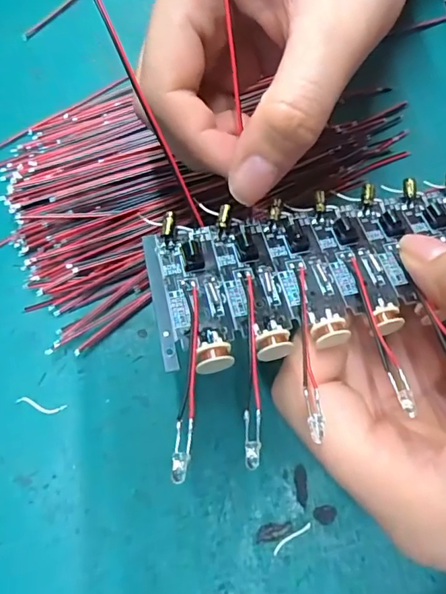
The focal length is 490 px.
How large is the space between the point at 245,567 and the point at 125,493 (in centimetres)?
4.4

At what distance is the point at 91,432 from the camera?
18.3cm

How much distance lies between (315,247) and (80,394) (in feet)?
0.333

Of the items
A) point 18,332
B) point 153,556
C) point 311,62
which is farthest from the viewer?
point 18,332

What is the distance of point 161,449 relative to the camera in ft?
0.595

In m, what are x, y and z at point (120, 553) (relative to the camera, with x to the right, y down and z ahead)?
(-0.032, 0.079, 0.172)

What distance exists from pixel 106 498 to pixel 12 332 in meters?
0.069

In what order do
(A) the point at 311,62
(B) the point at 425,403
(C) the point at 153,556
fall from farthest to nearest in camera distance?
(C) the point at 153,556 > (B) the point at 425,403 > (A) the point at 311,62

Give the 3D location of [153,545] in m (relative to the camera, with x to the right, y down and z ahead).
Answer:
(-0.022, 0.077, 0.174)

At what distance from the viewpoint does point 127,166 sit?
7.87 inches

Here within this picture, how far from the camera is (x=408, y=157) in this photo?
0.690 feet

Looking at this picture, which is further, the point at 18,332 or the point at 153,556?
the point at 18,332

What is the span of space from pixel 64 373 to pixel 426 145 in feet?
0.594

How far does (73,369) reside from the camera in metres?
0.189

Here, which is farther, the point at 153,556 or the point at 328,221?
the point at 153,556

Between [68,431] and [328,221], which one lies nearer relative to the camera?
[328,221]

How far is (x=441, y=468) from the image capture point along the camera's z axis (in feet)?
0.370

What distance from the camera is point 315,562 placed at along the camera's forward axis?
169mm

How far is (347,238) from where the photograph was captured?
0.147 m

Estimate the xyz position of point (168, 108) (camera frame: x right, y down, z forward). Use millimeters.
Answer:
(-16, -56, 137)

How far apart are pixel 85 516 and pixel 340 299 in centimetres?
11.0

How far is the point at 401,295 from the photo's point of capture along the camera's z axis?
13.9 cm
